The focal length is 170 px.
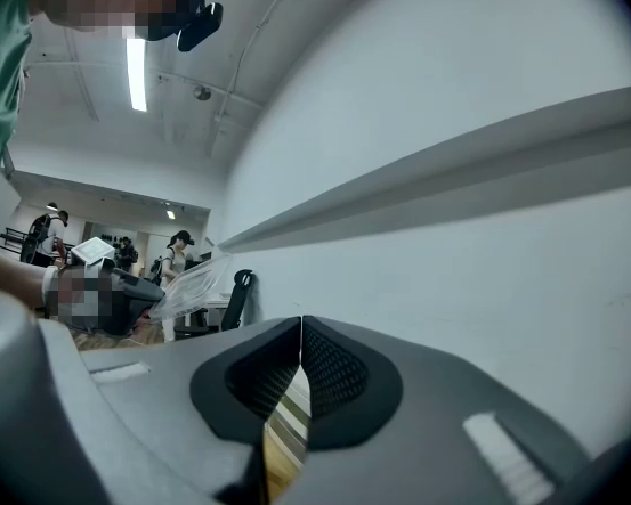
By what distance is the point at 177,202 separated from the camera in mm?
2316

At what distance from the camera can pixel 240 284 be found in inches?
59.13

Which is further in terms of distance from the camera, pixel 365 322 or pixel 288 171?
pixel 288 171

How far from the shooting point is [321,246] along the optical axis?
0.947 m

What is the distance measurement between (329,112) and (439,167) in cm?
62.1

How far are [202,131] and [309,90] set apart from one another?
7.536 ft

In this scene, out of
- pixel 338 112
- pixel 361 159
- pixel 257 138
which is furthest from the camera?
pixel 257 138

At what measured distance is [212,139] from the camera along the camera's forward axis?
7.391ft

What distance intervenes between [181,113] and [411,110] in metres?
2.979

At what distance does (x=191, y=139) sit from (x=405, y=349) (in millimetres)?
3651

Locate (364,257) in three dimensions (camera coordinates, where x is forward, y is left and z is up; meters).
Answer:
(0.732, -0.210, -0.021)

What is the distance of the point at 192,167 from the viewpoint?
2438mm

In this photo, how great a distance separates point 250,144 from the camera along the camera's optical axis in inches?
73.26

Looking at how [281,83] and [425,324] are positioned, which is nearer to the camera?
[425,324]

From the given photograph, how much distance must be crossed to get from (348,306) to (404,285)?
269mm

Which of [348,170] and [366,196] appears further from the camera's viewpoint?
[366,196]

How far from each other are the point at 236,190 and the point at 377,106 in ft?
6.493

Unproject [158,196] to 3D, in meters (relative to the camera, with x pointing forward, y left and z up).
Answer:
(2.109, 2.593, 0.863)

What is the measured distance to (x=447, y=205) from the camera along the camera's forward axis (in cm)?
49.3

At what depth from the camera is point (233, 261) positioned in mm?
2235

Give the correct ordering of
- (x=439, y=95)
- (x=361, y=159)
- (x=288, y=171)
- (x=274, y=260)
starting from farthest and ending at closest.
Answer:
1. (x=274, y=260)
2. (x=288, y=171)
3. (x=361, y=159)
4. (x=439, y=95)

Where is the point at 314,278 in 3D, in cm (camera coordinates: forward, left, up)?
(95.4, 0.6, -14.5)

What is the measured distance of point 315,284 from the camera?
0.940 metres
